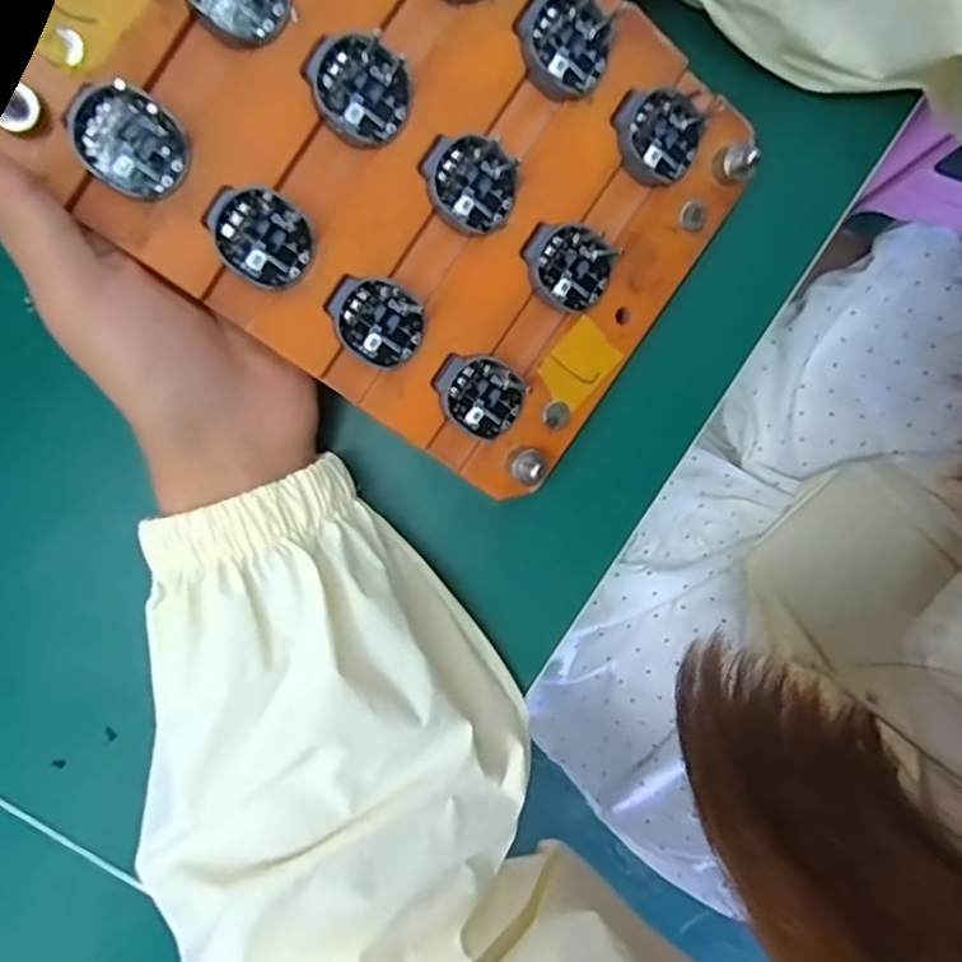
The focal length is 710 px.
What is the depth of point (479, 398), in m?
0.229
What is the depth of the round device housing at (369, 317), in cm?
21.9
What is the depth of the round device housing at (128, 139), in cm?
19.1
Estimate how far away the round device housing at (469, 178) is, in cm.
21.7
